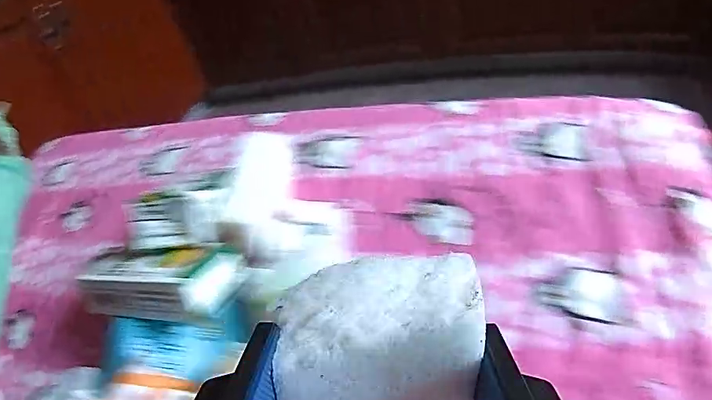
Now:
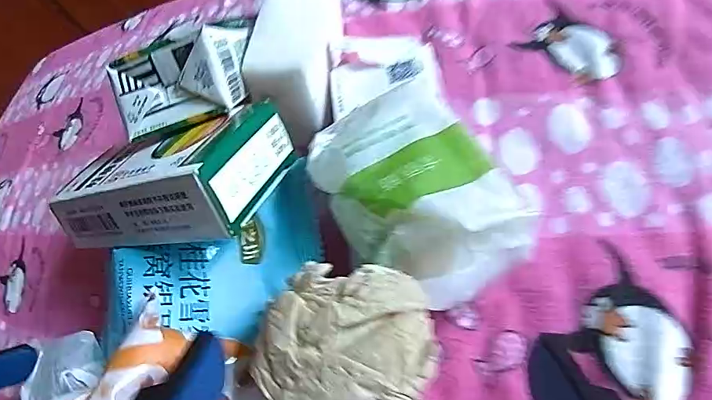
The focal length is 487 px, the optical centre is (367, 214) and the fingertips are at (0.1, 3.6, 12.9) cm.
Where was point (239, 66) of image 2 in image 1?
[217, 217]
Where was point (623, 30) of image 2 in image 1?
[479, 210]
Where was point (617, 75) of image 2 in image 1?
[468, 243]
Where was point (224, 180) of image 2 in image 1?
[202, 291]
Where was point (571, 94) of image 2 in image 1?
[431, 254]
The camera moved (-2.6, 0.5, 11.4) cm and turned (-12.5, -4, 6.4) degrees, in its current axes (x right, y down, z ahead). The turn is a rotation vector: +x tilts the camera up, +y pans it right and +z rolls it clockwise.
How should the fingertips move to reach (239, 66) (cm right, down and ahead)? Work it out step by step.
In image 1: (217, 217)
Lens distortion: too large to triangulate
Depth ~ 18.8 cm
Right of the camera ~ -5.2 cm
Down from the camera ~ -6.1 cm
Offset = (right, down, depth) - fingertips = (-5.2, -6.1, 18.8) - (0.1, 3.6, 12.9) = (-5.3, -9.7, 5.9) cm
Between the fingers? no
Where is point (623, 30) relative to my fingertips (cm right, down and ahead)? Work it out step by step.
In image 1: (479, 210)
Lens distortion: too large to triangulate
Depth ~ 19.4 cm
Right of the camera ~ 12.0 cm
Down from the camera ~ -8.6 cm
Offset = (right, down, depth) - fingertips = (12.0, -8.6, 19.4) - (0.1, 3.6, 12.9) = (11.9, -12.2, 6.5) cm
Between the fingers? no
